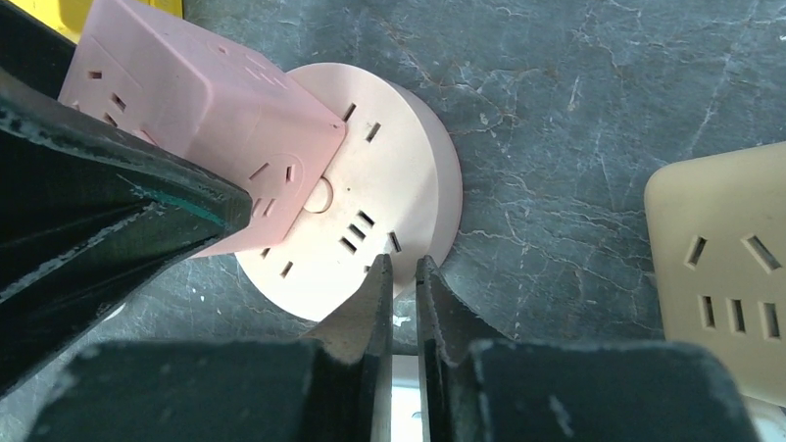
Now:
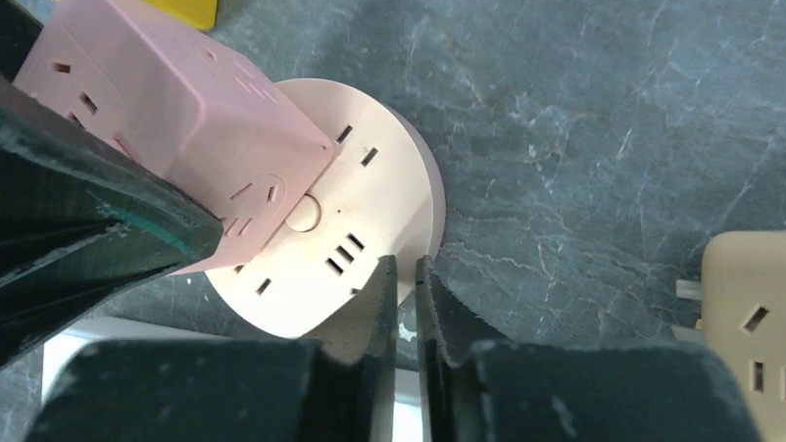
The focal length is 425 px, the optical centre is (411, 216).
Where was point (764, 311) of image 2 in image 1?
[703, 241]
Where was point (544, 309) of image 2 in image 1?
[521, 276]
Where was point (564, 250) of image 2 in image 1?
[531, 213]
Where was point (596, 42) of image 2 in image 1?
out of view
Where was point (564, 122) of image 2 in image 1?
[510, 83]
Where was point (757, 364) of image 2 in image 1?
[705, 298]
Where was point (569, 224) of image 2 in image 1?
[532, 186]
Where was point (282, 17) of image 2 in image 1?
[240, 38]
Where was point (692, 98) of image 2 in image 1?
[636, 31]
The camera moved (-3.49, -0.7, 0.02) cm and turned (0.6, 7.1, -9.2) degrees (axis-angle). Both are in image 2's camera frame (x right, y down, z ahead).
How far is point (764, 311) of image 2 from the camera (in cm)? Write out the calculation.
Same point in image 1: (703, 241)
Lens distortion: small
Corrected for the turn = (703, 241) rotated by (-0.6, -7.1, 9.2) degrees = (624, 283)
Disparity in x = 624 − 764 = -140 px
Pixels from centre = 624 − 411 = 213 px
Depth = (focal length × move right − pixels from centre × move ahead) / disparity = (425 × (-3.49) − 213 × 0.02) / (-140) = (-1483.25 − 4.26) / (-140) = -1487.51 / (-140) = 10.6 cm
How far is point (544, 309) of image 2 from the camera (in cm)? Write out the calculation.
Same point in image 1: (521, 276)
Lens distortion: small
Corrected for the turn = (521, 276) rotated by (-0.6, -7.1, 9.2) degrees = (456, 291)
Disparity in x = 456 − 544 = -88 px
Pixels from centre = 456 − 411 = 45 px
Depth = (focal length × move right − pixels from centre × move ahead) / disparity = (425 × (-3.49) − 45 × 0.02) / (-88) = (-1483.25 − 0.9) / (-88) = -1484.15 / (-88) = 16.9 cm
